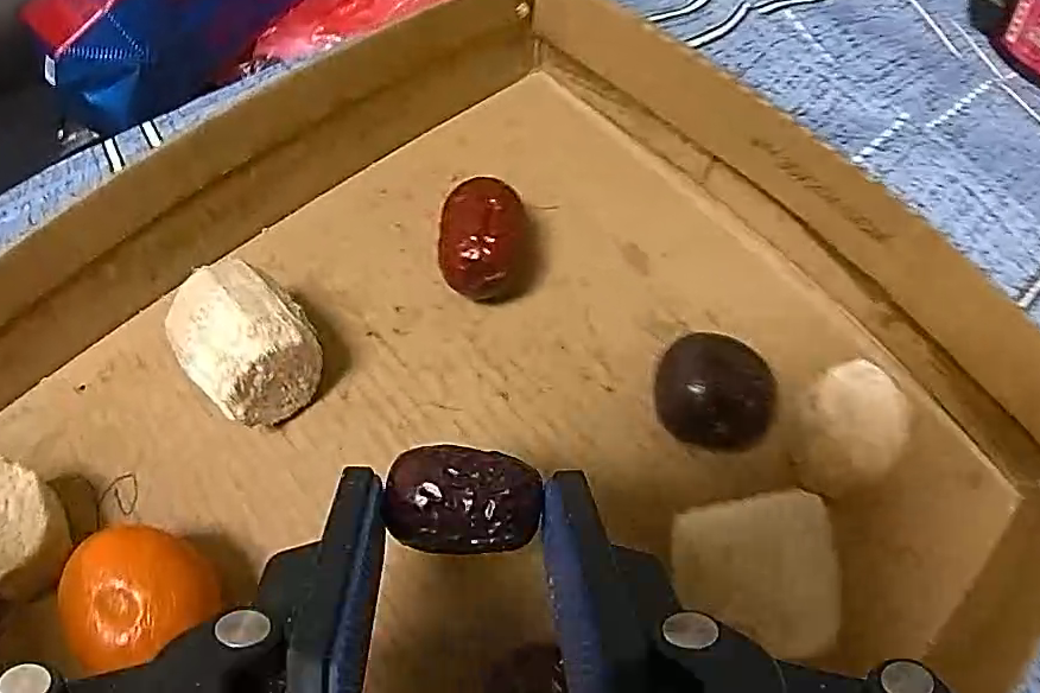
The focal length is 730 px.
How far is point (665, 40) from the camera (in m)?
0.176
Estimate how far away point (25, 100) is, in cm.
80.2
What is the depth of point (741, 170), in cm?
17.6
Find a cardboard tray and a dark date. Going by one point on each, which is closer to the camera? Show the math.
Cardboard tray: pixel (717, 147), depth ≈ 17.9 cm
Dark date: pixel (464, 500), depth ≈ 11.5 cm
Compare the depths: 11.5 < 17.9
Closer: dark date
